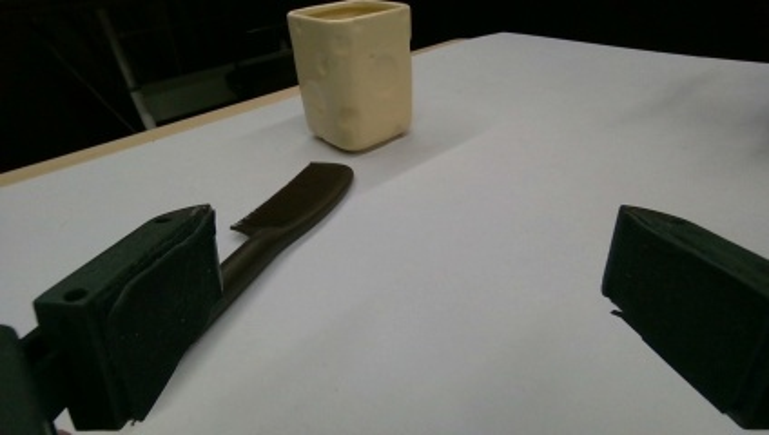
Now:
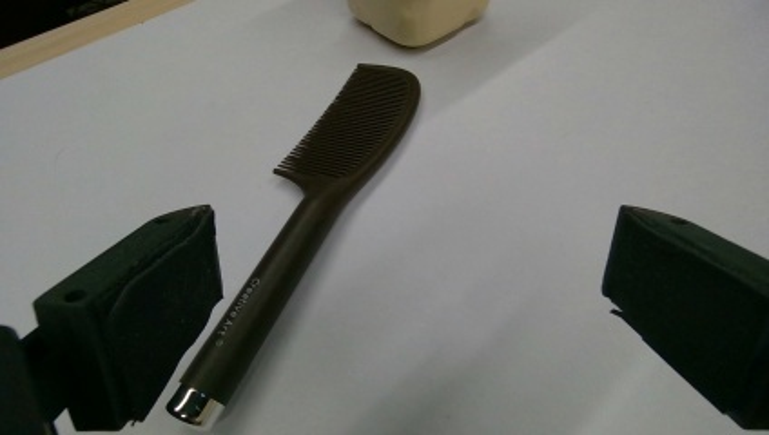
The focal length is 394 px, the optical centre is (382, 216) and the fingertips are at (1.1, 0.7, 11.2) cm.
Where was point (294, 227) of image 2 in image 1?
[233, 261]
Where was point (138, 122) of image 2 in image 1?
[132, 201]
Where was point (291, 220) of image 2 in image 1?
[233, 253]
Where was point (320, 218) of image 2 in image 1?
[255, 256]
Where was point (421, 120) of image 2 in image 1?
[353, 195]
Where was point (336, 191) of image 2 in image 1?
[274, 235]
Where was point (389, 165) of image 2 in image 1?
[323, 223]
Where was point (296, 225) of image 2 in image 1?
[235, 260]
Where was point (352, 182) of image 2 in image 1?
[289, 230]
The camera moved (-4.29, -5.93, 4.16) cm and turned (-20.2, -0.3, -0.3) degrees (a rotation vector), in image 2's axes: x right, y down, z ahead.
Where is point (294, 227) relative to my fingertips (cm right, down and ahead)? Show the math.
Same point in image 1: (233, 261)
Lens distortion: small
Corrected for the turn = (233, 261) rotated by (20.2, 0.3, 0.3) degrees = (232, 119)
Disparity in y = 119 - 227 = -108 px
Pixels from centre = 119 - 216 = -97 px
Depth = (focal length · move down - pixels from centre · move ahead) / disparity = (394 · (-5.93) - (-97) · 4.16) / (-108) = (-2336.42 - (-403.52)) / (-108) = -1932.9 / (-108) = 17.9 cm
Right of the camera = (x - centre x) · depth / focal length = (294 - 382) · 17.9 / 394 = -4.0 cm
Down from the camera = (y - centre y) · depth / focal length = (227 - 216) · 17.9 / 394 = 0.5 cm
Offset = (right, down, depth) - fingertips = (-4.0, 0.5, 17.9) - (1.1, 0.7, 11.2) = (-5.1, -0.2, 6.7) cm
Between the fingers? no
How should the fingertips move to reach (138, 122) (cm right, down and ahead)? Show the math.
Same point in image 1: (132, 201)
Lens distortion: small
Corrected for the turn = (132, 201) rotated by (20.2, 0.3, 0.3) degrees = (115, 53)
Disparity in y = 53 - 122 = -69 px
Pixels from centre = 53 - 216 = -163 px
Depth = (focal length · move down - pixels from centre · move ahead) / disparity = (394 · (-5.93) - (-163) · 4.16) / (-69) = (-2336.42 - (-678.08)) / (-69) = -1658.34 / (-69) = 24.0 cm
Right of the camera ≈ -15.0 cm
Down from the camera ≈ -5.8 cm
Offset = (right, down, depth) - fingertips = (-15.0, -5.8, 24.0) - (1.1, 0.7, 11.2) = (-16.1, -6.5, 12.8) cm
Between the fingers? no
